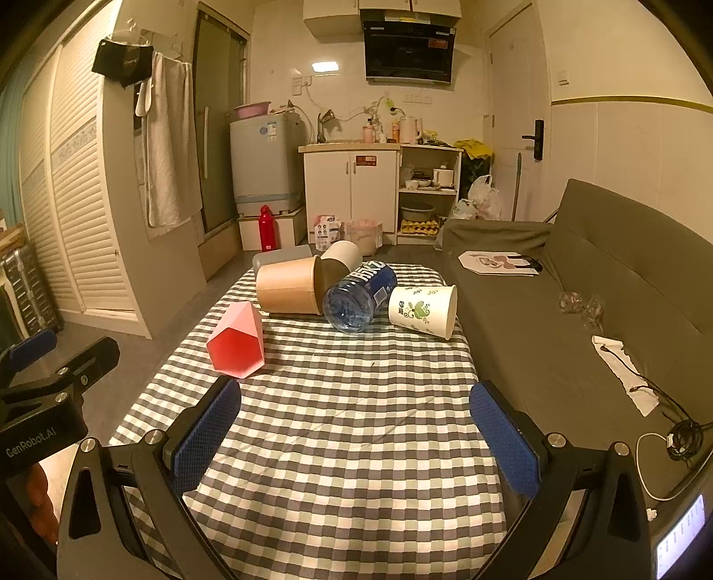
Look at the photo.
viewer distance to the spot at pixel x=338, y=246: 19 inches.
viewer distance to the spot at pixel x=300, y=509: 6 inches.
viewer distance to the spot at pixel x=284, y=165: 71 inches.
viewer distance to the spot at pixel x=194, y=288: 59 inches.
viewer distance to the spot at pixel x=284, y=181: 73 inches.
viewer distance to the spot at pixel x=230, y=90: 63 inches.
